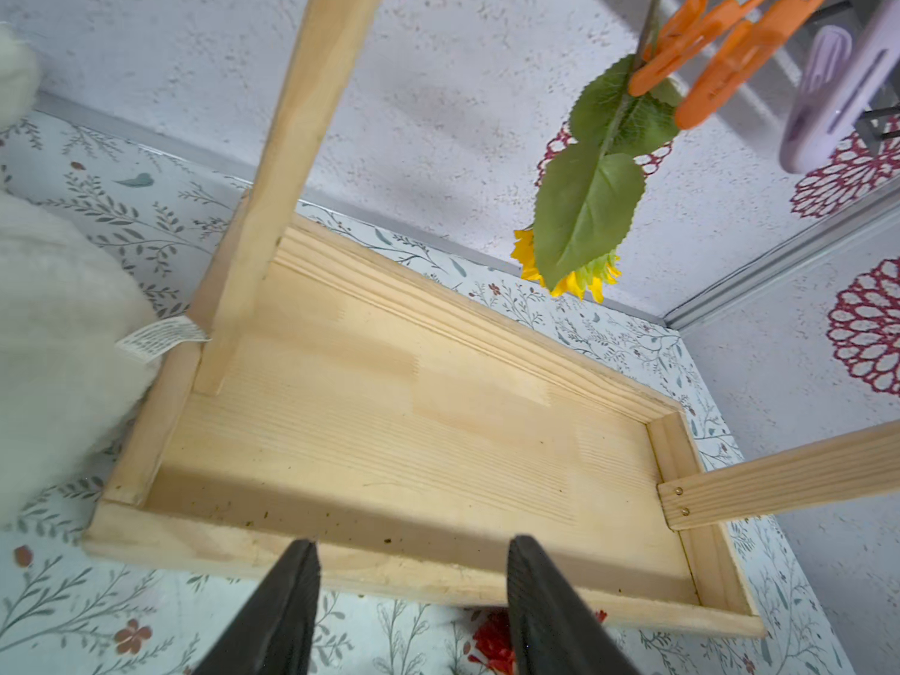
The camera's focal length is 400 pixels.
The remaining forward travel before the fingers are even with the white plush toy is 0.069 m.
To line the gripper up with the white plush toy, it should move 0.148 m to the left and 0.031 m up.
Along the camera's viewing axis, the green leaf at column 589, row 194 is 0.230 m out.
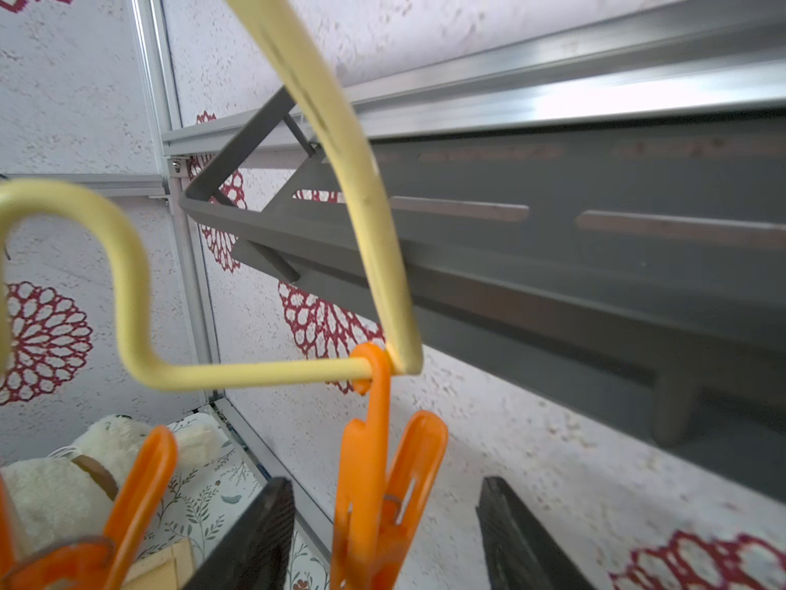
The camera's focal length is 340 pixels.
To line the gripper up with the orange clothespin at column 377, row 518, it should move 0.003 m to the left and 0.001 m down.
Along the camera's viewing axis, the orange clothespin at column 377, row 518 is 0.091 m out.
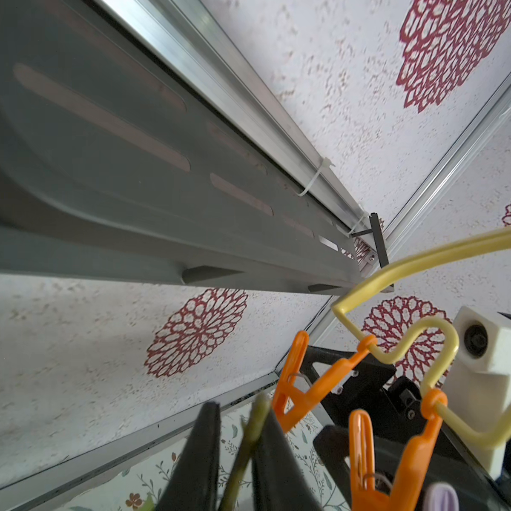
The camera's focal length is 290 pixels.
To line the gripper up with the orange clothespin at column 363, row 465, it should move 0.058 m to the right and 0.060 m down.
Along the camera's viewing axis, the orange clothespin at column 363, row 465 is 0.138 m out.
